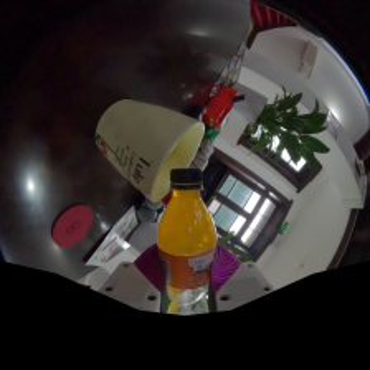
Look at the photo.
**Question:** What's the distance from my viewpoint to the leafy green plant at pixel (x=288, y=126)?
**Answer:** 432 mm.

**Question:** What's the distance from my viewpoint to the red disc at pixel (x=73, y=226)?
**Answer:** 162 mm.

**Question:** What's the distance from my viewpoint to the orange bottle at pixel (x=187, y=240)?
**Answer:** 103 mm.

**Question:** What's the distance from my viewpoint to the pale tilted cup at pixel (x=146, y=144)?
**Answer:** 102 mm.

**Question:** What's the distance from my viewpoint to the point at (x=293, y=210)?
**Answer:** 2943 mm.

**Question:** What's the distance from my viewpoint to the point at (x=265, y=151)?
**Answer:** 3017 mm.

